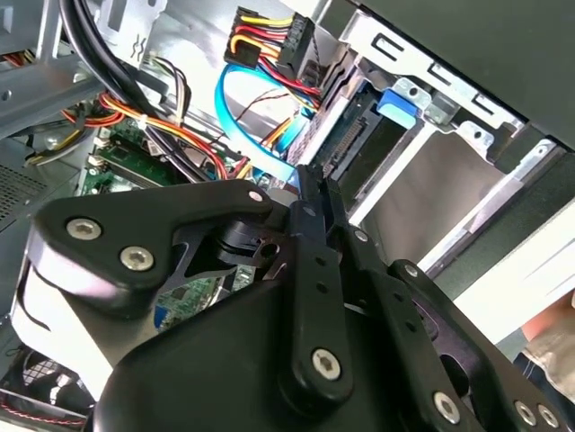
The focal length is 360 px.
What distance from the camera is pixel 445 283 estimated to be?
0.591 feet

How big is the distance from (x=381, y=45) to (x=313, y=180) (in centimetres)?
5.6

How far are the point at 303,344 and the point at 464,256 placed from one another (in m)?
0.134

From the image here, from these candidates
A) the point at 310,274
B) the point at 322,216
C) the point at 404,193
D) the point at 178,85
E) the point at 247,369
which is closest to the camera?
the point at 247,369

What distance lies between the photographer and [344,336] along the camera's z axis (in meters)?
0.072

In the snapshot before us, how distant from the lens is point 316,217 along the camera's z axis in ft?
0.391

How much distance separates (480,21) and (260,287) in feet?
0.379

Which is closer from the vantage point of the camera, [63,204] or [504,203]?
[63,204]

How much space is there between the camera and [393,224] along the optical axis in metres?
0.276

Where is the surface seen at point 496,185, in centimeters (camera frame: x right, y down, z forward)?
(9.4, -1.3, 15.8)

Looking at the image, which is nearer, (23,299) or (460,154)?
(23,299)

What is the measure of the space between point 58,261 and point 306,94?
16.2cm

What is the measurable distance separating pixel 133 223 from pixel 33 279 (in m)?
0.022

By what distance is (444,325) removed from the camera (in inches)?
3.99

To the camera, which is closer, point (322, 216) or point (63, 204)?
point (63, 204)

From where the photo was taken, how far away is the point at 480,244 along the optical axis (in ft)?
0.547

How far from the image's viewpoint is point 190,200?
97 millimetres

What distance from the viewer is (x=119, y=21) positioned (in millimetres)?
229

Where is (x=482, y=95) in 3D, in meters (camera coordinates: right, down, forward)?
(0.075, -0.046, 0.136)

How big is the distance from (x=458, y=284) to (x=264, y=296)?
13.5 centimetres

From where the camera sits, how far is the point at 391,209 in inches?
11.53

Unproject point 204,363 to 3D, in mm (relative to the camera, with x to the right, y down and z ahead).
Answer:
(-15, 26, 63)

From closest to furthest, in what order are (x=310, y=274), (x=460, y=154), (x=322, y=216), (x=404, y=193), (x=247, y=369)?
1. (x=247, y=369)
2. (x=310, y=274)
3. (x=322, y=216)
4. (x=460, y=154)
5. (x=404, y=193)
